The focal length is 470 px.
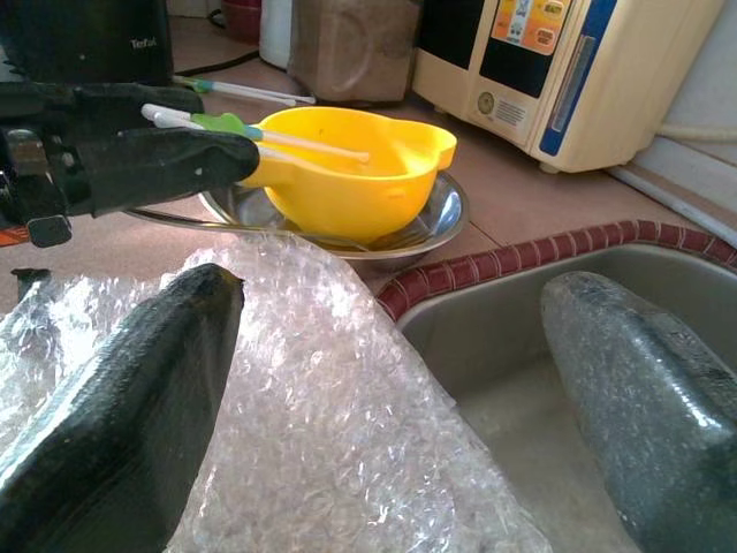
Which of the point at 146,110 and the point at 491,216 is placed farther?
the point at 491,216

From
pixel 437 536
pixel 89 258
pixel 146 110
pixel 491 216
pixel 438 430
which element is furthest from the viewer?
pixel 491 216

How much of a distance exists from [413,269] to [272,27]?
16.98 inches

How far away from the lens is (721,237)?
363mm

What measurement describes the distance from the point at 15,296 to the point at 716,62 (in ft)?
1.78

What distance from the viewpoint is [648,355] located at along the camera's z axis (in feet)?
0.22

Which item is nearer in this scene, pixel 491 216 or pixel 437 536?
pixel 437 536

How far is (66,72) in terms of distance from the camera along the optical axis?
36.7 cm

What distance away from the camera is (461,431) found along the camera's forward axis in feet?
0.45

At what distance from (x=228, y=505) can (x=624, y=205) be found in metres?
0.39

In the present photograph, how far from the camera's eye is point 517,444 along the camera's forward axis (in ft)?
1.19

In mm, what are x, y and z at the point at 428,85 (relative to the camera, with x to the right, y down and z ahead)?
(66, -191, 480)

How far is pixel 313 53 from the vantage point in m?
0.46

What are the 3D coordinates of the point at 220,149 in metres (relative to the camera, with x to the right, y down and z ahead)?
(-0.058, -0.048, 0.185)

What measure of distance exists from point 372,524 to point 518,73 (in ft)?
1.22

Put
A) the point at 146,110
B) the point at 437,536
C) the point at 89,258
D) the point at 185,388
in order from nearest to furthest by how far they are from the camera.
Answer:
1. the point at 185,388
2. the point at 437,536
3. the point at 146,110
4. the point at 89,258

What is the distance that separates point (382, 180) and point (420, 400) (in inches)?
4.87

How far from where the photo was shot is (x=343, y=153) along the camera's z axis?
30.5cm

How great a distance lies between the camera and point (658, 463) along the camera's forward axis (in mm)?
64

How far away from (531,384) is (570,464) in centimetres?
7.0

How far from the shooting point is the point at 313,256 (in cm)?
20.0

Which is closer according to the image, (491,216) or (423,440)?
(423,440)

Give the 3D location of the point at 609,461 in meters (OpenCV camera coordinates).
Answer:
(0.040, 0.032, 0.075)
